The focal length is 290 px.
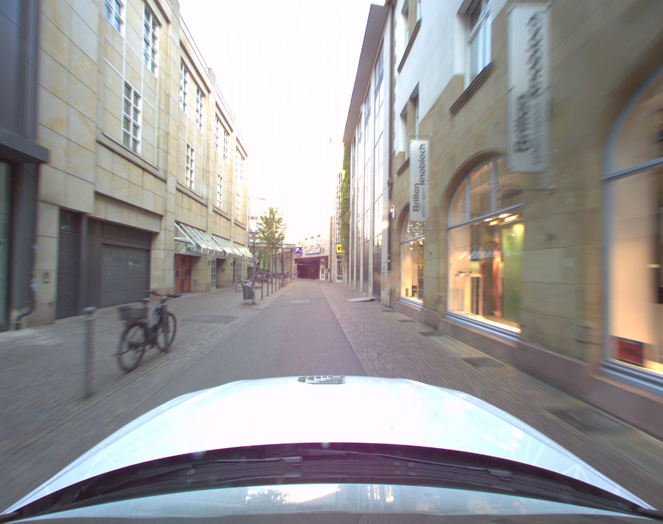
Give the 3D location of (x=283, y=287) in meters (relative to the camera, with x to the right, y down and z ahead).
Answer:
(-4.45, 2.31, 26.37)

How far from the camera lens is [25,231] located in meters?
6.46

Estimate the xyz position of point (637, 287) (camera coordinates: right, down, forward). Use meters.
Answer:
(3.57, 0.29, 3.60)

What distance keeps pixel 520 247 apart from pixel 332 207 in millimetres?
31353

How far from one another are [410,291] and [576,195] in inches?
315

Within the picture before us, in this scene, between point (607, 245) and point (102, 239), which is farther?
point (102, 239)

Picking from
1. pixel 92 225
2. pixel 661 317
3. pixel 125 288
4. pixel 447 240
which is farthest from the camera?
pixel 125 288

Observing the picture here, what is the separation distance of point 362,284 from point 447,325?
444 inches

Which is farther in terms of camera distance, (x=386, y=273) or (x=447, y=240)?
(x=386, y=273)

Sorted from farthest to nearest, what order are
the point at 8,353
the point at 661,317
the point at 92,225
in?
1. the point at 92,225
2. the point at 8,353
3. the point at 661,317

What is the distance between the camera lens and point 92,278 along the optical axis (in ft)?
31.4

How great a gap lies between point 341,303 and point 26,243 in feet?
33.4

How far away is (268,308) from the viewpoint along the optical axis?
12.1 meters

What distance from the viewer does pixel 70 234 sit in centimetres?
821

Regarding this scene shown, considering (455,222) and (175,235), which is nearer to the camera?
(455,222)

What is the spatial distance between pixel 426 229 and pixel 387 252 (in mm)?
3927

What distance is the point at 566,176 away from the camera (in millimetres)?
3743

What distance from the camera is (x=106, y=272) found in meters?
10.4

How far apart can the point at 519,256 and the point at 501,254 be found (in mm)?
1612

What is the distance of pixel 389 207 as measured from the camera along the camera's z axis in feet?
38.7

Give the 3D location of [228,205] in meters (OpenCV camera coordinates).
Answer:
(-8.41, -4.49, 23.24)

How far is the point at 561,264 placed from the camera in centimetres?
378

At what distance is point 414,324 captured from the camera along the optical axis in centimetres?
794
